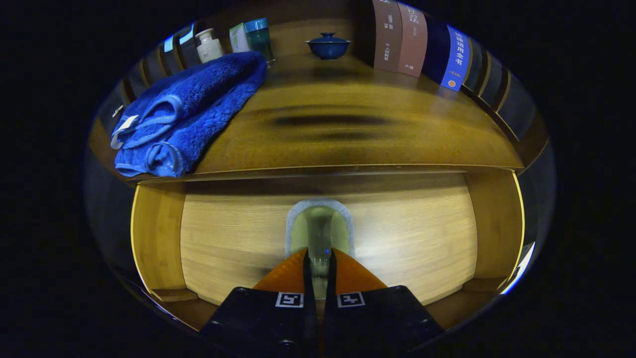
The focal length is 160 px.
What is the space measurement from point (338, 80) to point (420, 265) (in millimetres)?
268

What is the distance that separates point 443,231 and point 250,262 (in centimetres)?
26.4

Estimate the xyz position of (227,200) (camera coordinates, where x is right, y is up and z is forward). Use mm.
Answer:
(-138, -24, 209)

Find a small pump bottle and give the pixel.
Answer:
(208, 45)

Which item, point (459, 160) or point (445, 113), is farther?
point (445, 113)

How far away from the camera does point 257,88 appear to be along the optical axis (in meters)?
0.136

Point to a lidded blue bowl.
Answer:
(328, 45)

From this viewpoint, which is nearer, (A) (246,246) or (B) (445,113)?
(B) (445,113)

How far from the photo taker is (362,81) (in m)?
0.132

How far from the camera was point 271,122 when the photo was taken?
104 millimetres

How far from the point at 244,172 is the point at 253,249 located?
0.145 meters

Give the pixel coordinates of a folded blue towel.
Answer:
[184, 119]

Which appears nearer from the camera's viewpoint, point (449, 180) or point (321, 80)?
point (321, 80)

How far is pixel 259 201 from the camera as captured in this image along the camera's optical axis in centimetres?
20.5

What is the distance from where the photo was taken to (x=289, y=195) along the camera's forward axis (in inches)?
8.13

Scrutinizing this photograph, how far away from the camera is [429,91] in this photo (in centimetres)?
12.7

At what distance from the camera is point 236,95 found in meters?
0.110

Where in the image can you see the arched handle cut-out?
(319,229)

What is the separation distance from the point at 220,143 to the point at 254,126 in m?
0.029

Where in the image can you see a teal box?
(258, 37)

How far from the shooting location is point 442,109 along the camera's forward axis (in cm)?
10.9

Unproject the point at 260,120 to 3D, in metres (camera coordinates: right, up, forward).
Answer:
(-0.046, 0.056, 0.107)
